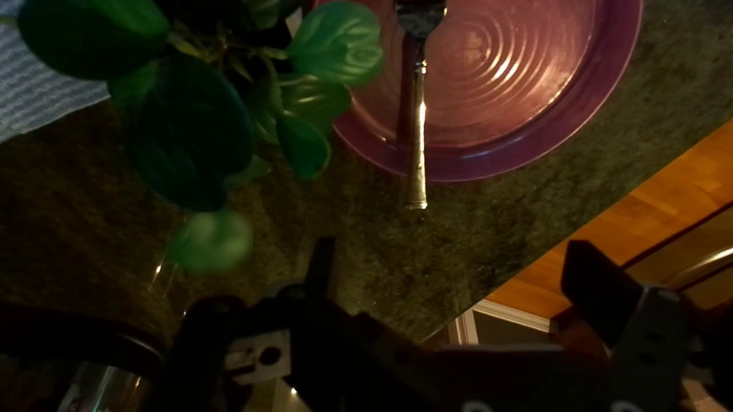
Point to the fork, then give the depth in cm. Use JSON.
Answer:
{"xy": [421, 103], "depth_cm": 26.5}

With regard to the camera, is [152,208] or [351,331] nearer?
[351,331]

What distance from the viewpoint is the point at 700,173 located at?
1.516 metres

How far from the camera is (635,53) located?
0.863 ft

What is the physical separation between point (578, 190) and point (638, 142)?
0.182 feet

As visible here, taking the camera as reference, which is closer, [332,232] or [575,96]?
[575,96]

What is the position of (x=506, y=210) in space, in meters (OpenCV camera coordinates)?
(0.119, 0.003, 0.364)

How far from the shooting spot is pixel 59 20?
11.1 cm

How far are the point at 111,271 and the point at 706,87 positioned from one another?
20.77 inches

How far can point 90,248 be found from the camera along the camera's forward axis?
0.399 metres

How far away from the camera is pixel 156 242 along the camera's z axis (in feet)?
1.290

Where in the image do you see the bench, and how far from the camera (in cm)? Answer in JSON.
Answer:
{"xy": [487, 229], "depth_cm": 38.1}

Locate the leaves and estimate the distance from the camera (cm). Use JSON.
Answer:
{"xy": [338, 43], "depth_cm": 15.6}

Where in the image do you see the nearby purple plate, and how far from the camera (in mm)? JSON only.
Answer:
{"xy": [503, 98], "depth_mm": 281}

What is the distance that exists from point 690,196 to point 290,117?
6.309 ft

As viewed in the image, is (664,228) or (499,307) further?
(499,307)

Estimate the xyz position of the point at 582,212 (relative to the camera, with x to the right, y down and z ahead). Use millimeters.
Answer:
(185, 4, 365)

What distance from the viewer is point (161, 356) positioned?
530 millimetres

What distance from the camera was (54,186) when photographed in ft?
1.121

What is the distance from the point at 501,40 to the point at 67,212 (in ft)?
1.222

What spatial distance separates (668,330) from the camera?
0.093m
